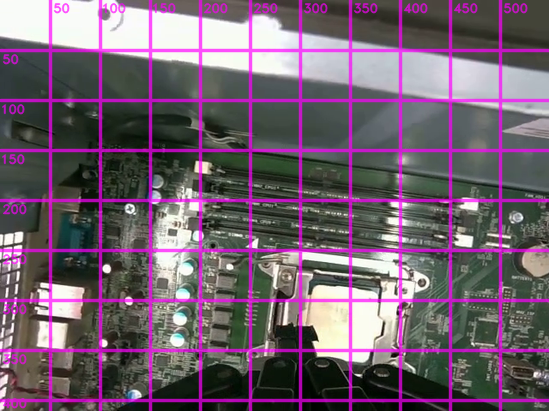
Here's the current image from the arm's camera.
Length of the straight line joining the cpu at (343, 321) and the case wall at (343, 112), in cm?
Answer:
roughly 13.1 centimetres
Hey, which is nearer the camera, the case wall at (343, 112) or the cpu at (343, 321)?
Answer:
the case wall
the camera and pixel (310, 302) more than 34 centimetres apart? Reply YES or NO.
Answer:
NO
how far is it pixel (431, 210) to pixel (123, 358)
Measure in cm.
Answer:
roughly 20.0 centimetres
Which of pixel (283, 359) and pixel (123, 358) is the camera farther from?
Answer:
pixel (123, 358)
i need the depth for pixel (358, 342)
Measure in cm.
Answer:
roughly 19.8 centimetres
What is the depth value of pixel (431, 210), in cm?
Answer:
roughly 20.2 centimetres
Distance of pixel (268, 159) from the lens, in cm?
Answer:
roughly 20.1 centimetres
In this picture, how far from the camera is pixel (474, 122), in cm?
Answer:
roughly 9.6 centimetres
